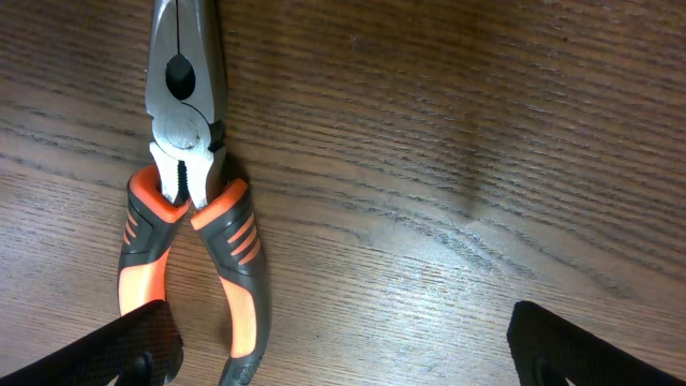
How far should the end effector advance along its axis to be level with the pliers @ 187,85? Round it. 2 cm
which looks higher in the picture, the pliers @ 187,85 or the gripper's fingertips The pliers @ 187,85
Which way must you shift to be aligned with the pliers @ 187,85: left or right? Left
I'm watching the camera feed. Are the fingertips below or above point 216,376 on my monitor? Above
